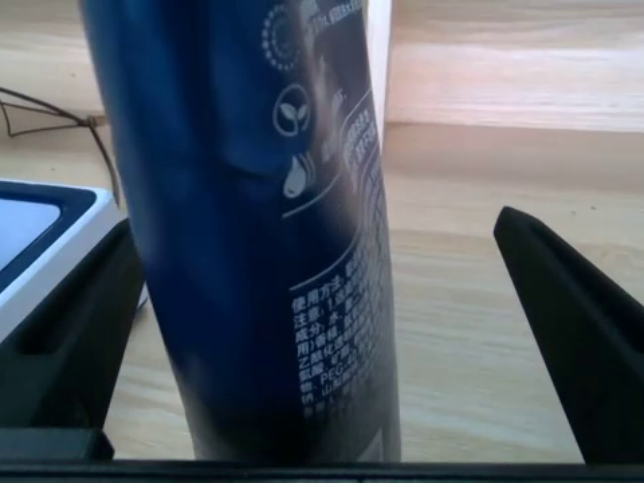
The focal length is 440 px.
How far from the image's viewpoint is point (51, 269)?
0.16 m

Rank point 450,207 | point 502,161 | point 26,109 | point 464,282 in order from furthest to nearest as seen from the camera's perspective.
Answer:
point 26,109 > point 502,161 > point 450,207 > point 464,282

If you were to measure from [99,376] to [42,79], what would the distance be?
1.895 feet

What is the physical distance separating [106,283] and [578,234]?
0.881ft

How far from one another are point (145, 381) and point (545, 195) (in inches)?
10.87

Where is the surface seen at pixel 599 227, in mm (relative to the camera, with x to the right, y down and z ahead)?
(167, -9, 274)

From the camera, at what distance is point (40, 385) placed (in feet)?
0.22

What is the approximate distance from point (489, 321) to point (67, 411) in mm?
187

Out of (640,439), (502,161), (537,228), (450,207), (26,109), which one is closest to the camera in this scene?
(640,439)

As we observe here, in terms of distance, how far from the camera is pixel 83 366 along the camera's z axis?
0.08 m

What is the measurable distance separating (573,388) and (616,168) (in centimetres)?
30.8

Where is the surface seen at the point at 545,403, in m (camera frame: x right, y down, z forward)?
(0.086, 0.063, 0.175)

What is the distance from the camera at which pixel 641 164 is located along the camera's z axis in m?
0.34

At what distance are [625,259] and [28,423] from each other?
28.0cm

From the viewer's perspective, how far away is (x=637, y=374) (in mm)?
75

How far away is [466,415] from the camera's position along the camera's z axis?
0.561 ft

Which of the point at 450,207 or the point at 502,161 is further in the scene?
the point at 502,161

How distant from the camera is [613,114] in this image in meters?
0.39

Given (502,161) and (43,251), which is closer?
(43,251)

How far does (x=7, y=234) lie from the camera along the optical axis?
172mm

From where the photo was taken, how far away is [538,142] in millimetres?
378

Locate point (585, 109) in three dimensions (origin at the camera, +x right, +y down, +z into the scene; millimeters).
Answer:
(228, -115, 391)

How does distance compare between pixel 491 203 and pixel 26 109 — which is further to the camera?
pixel 26 109
